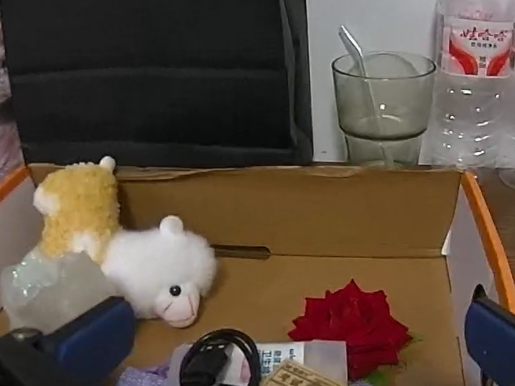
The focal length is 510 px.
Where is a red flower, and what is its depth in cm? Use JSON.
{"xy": [350, 314], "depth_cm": 26.2}
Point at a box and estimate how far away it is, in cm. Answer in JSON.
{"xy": [290, 233], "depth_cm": 35.5}
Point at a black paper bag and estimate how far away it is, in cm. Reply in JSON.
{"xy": [153, 3], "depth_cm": 34.8}
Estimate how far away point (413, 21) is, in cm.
43.4
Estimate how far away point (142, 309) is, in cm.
29.5
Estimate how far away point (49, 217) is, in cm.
30.2
